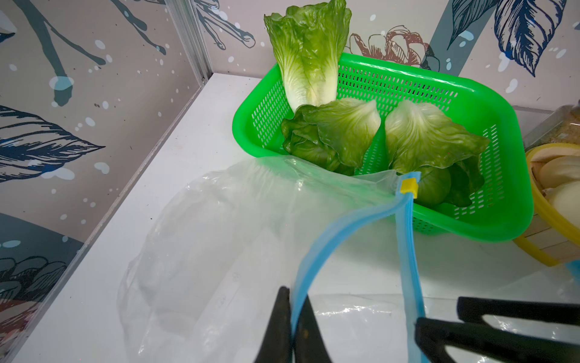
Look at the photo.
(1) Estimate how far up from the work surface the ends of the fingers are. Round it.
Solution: The fingertips are 20 cm off the work surface.
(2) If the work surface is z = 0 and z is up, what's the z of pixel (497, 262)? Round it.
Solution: Pixel (497, 262) is 0 cm above the work surface.
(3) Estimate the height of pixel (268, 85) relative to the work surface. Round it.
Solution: Pixel (268, 85) is 10 cm above the work surface.
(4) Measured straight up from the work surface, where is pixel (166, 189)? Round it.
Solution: Measured up from the work surface, pixel (166, 189) is at 0 cm.
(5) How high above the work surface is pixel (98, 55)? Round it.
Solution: Pixel (98, 55) is 14 cm above the work surface.
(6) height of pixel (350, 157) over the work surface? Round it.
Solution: Measured up from the work surface, pixel (350, 157) is at 9 cm.
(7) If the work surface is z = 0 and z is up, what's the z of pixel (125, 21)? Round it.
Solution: Measured up from the work surface, pixel (125, 21) is at 15 cm.
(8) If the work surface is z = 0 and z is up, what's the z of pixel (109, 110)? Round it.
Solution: Measured up from the work surface, pixel (109, 110) is at 7 cm.
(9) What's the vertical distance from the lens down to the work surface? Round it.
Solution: The lens's height over the work surface is 30 cm.
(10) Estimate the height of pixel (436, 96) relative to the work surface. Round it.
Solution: Relative to the work surface, the height of pixel (436, 96) is 7 cm.
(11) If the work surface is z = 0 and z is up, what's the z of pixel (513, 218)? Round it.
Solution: Measured up from the work surface, pixel (513, 218) is at 9 cm.
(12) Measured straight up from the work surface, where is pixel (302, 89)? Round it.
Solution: Pixel (302, 89) is 9 cm above the work surface.
